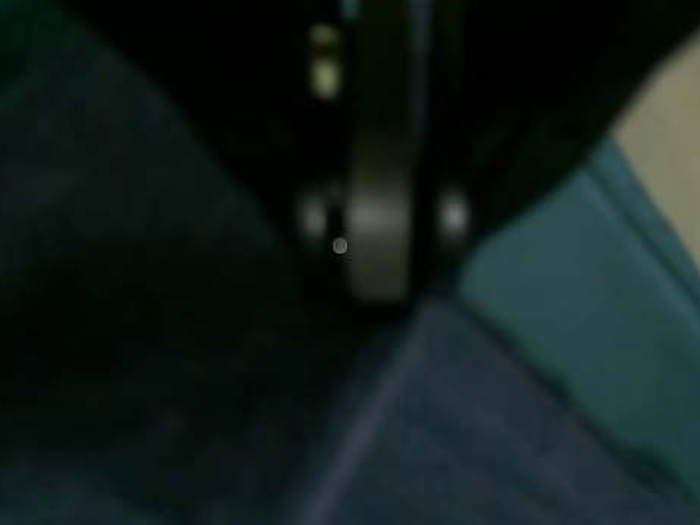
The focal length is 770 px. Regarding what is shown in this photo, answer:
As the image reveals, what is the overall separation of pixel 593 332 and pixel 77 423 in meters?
0.210

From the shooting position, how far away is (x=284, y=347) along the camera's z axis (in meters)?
0.205

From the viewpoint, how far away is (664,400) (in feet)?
1.117

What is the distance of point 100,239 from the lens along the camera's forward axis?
175 millimetres

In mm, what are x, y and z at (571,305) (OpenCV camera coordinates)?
(87, 18, 305)

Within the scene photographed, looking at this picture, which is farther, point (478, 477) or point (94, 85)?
point (478, 477)

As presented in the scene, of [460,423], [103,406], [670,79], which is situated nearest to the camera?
[103,406]

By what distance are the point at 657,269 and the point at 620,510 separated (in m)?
0.113

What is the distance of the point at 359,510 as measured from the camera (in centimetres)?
21.8

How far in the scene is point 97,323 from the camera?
173mm

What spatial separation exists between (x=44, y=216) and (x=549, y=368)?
188 mm

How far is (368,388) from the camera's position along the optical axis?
8.85 inches

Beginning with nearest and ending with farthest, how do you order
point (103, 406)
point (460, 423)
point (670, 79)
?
point (103, 406) < point (460, 423) < point (670, 79)

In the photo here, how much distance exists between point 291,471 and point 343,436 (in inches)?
0.72

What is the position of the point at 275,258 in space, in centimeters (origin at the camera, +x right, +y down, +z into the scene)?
(-2.1, 0.0, 20.5)

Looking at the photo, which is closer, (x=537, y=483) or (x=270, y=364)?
(x=270, y=364)

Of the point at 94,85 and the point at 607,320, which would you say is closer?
the point at 94,85

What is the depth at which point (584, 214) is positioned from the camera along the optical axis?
324 mm

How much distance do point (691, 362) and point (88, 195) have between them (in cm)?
29.3

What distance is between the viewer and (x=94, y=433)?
0.169 meters

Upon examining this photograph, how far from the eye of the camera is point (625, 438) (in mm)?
312

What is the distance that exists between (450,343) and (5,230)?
5.44 inches

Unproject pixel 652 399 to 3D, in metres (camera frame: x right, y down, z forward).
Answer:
(0.127, 0.058, 0.333)
